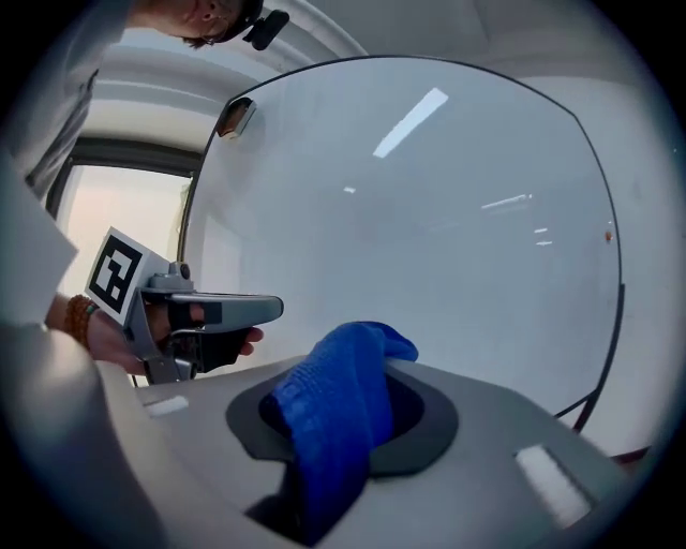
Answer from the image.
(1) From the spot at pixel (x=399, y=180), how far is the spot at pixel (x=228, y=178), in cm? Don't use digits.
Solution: thirty-five centimetres
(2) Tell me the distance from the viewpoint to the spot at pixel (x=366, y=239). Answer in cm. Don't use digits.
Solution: twenty-four centimetres
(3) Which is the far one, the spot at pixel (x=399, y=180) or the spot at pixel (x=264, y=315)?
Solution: the spot at pixel (x=399, y=180)
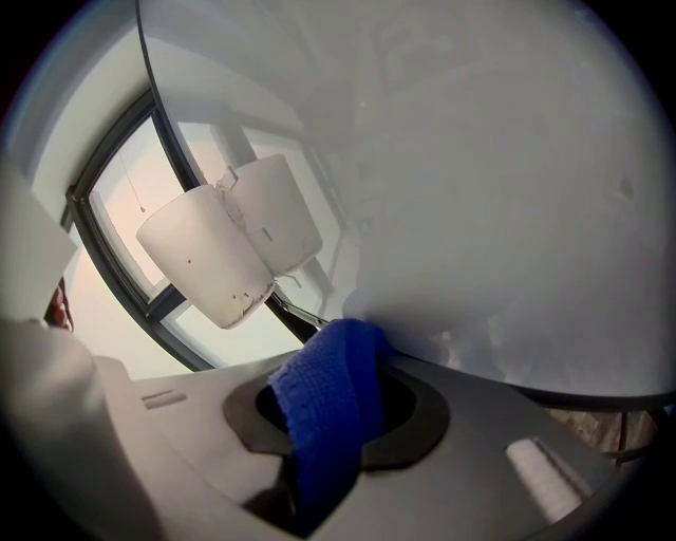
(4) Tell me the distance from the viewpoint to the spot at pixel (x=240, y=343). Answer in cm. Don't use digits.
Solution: seventy-seven centimetres
